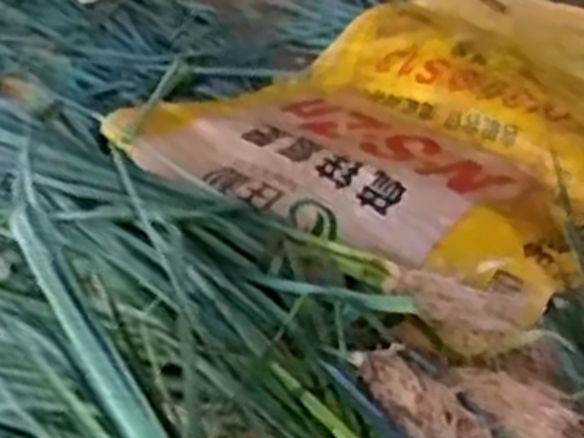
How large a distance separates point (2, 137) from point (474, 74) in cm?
54.0

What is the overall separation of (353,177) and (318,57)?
0.356 m

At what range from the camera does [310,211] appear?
111.9 cm

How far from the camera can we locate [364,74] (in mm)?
1414

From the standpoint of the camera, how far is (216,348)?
893 mm

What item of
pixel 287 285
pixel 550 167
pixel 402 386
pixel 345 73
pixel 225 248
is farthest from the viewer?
pixel 345 73

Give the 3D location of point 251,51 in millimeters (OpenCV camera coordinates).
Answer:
(-56, -233, 1553)

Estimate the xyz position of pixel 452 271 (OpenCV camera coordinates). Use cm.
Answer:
(15.0, 4.9, 103.1)

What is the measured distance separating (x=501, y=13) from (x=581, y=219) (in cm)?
46.5

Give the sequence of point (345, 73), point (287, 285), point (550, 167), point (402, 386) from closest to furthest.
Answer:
point (402, 386) → point (287, 285) → point (550, 167) → point (345, 73)

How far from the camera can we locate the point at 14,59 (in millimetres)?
1519

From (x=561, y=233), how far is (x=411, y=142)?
0.818 ft

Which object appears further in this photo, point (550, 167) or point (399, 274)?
point (550, 167)

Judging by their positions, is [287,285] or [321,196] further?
[321,196]

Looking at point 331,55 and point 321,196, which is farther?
point 331,55

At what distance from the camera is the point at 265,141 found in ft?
4.004

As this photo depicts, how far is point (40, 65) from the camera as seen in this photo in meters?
1.519

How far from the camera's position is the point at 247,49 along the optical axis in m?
1.558

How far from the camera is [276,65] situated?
4.988 ft

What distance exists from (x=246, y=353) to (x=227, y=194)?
0.286 m

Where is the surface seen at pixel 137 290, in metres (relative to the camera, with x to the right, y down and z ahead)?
(-0.130, 0.061, 0.963)

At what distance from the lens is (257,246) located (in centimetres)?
104.3
